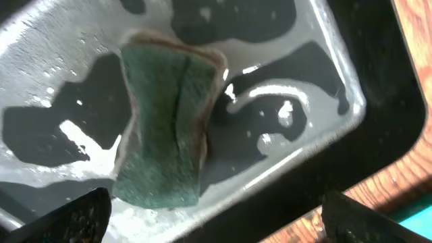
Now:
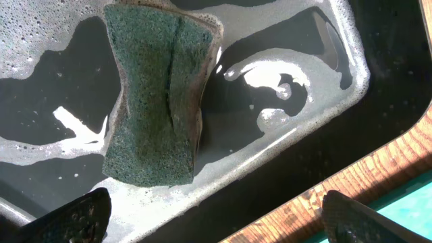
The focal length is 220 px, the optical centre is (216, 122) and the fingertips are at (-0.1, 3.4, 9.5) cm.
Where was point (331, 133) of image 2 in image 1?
[330, 156]
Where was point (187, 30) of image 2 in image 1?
[194, 67]
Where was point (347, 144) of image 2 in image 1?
[346, 169]
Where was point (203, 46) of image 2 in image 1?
[208, 80]
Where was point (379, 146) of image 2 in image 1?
[380, 168]
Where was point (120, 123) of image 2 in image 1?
[131, 149]
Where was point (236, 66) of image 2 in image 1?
[240, 94]
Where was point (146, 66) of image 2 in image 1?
[156, 99]
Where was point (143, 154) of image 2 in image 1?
[151, 178]
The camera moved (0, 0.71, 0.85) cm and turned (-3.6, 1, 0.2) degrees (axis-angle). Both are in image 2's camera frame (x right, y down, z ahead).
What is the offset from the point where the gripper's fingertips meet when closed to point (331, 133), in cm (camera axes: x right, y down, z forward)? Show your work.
Match in image 1: (330, 156)
Lens distortion: small
Corrected for the turn = (330, 156) rotated by (3.6, -1, -0.2) degrees = (324, 141)
Parallax in y = 141 - 133 = 8 px, too small to triangulate
Estimated depth ~ 14.4 cm
Right of the camera = (x - centre x) * depth / focal length = (331 - 216) * 14.4 / 220 = 7.5 cm
Down from the camera = (y - centre y) * depth / focal length = (133 - 122) * 14.4 / 220 = 0.7 cm
From the fingertips = (right, down, depth) - fingertips = (7.5, 0.7, 14.4) - (-0.1, 3.4, 9.5) = (7.6, -2.7, 4.9) cm
Would the fingertips close on that exact spot? no
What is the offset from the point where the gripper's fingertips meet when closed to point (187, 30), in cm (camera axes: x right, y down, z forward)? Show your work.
Match in image 1: (194, 67)
Lens distortion: small
Corrected for the turn = (194, 67) rotated by (3.6, -1, -0.2) degrees = (189, 52)
Parallax in y = 52 - 30 = 22 px
Pixels from centre = 52 - 122 = -70 px
Depth = (focal length * move down - pixels from centre * move ahead) / parallax = (220 * 0.71 - (-70) * 0.85) / 22 = (156.2 - (-59.5)) / 22 = 215.7 / 22 = 9.8 cm
Right of the camera = (x - centre x) * depth / focal length = (187 - 216) * 9.8 / 220 = -1.3 cm
Down from the camera = (y - centre y) * depth / focal length = (30 - 122) * 9.8 / 220 = -4.1 cm
From the fingertips = (right, down, depth) - fingertips = (-1.3, -4.1, 9.8) - (-0.1, 3.4, 9.5) = (-1.2, -7.5, 0.3) cm
Would the fingertips close on that exact spot? no
